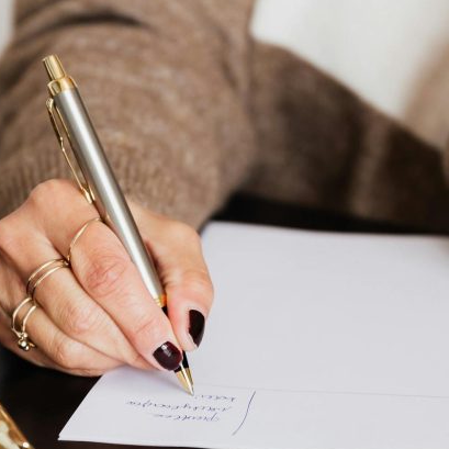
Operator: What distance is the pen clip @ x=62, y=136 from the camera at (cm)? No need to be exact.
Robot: Approximately 59 cm.
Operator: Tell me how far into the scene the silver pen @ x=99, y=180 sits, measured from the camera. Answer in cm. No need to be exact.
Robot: Roughly 57 cm.
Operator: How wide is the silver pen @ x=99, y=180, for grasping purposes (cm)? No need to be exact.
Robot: Something like 1 cm.
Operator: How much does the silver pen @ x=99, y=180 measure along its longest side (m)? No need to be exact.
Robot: I make the silver pen @ x=99, y=180 about 0.13 m.
